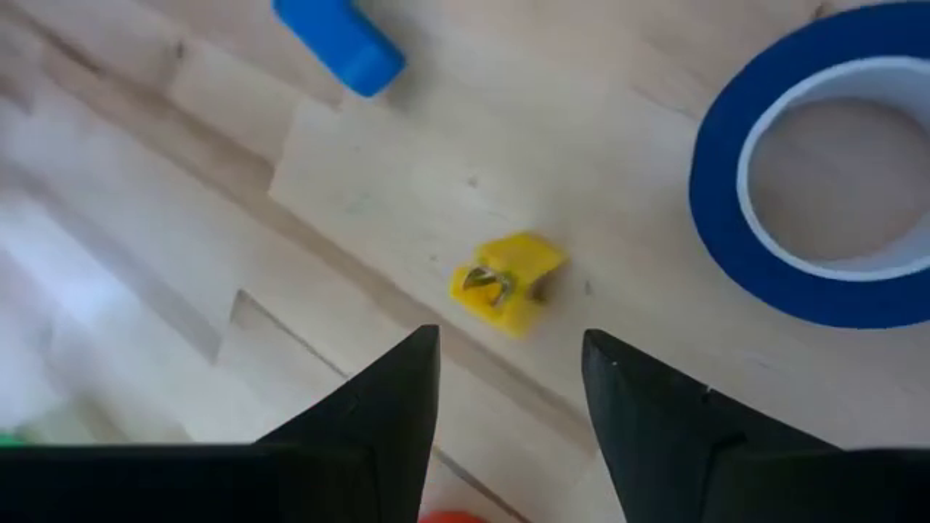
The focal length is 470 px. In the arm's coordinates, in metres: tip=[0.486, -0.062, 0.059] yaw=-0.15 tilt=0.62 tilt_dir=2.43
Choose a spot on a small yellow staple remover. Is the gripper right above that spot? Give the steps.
Small yellow staple remover: pixel (506, 281)
Where the gripper would land: (565, 327)
Error right in the image ≈ -0.004 m
Error up in the image ≈ 0.016 m
Image right, in the arm's axes = (cos(yaw), sin(yaw)) = (cos(-0.15), sin(-0.15)) = (0.989, -0.149)
Image up, in the arm's axes = (-sin(yaw), cos(yaw)) = (0.149, 0.989)
Move = error right × image right + error up × image up = -0.004 × (0.989, -0.149) + 0.016 × (0.149, 0.989) = (-0.002, 0.016) m
Target = tip + move = (0.486, -0.062) + (-0.002, 0.016) = (0.484, -0.046) m
Distance to move = √((-0.002)² + 0.016²) = 0.016 m
Lined up (within 0.02 m)? 0.016 < 0.02, so yes
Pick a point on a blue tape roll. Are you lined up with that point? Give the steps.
Blue tape roll: pixel (829, 173)
Where the gripper would land: (565, 327)
Error right in the image ≈ 0.064 m
Error up in the image ≈ 0.041 m
Image right, in the arm's axes = (cos(yaw), sin(yaw)) = (cos(-0.15), sin(-0.15)) = (0.989, -0.149)
Image up, in the arm's axes = (-sin(yaw), cos(yaw)) = (0.149, 0.989)
Move = error right × image right + error up × image up = 0.064 × (0.989, -0.149) + 0.041 × (0.149, 0.989) = (0.069, 0.031) m
Target = tip + move = (0.486, -0.062) + (0.069, 0.031) = (0.555, -0.031) m
Distance to move = √(0.069² + 0.031²) = 0.076 m
Lined up (within 0.02 m)? 0.076 ≥ 0.02, so no
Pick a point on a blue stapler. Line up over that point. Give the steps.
Blue stapler: pixel (339, 42)
Where the gripper would land: (565, 327)
Error right in the image ≈ -0.055 m
Error up in the image ≈ 0.083 m
Image right, in the arm's axes = (cos(yaw), sin(yaw)) = (cos(-0.15), sin(-0.15)) = (0.989, -0.149)
Image up, in the arm's axes = (-sin(yaw), cos(yaw)) = (0.149, 0.989)
Move = error right × image right + error up × image up = -0.055 × (0.989, -0.149) + 0.083 × (0.149, 0.989) = (-0.042, 0.090) m
Target = tip + move = (0.486, -0.062) + (-0.042, 0.090) = (0.444, 0.028) m
Distance to move = √((-0.042)² + 0.090²) = 0.099 m
Lined up already (within 0.02 m)? 0.099 ≥ 0.02, so no
